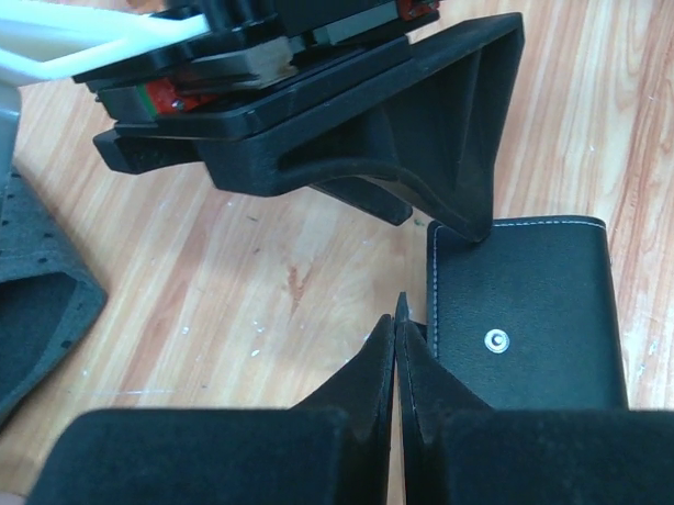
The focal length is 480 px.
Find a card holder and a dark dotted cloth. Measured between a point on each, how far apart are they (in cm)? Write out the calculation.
Card holder: at (525, 339), depth ≈ 17.7 cm
Dark dotted cloth: at (1, 337), depth ≈ 24.8 cm
Difference in the image plane ≈ 25.8 cm
Depth difference = 24.8 - 17.7 = 7.1 cm
Total distance = √(difference in the image plane² + depth difference²) = √(25.8² + 7.1²) = 26.8 cm
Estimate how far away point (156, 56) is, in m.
0.085
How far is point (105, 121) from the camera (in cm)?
28.7
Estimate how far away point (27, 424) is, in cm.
23.2
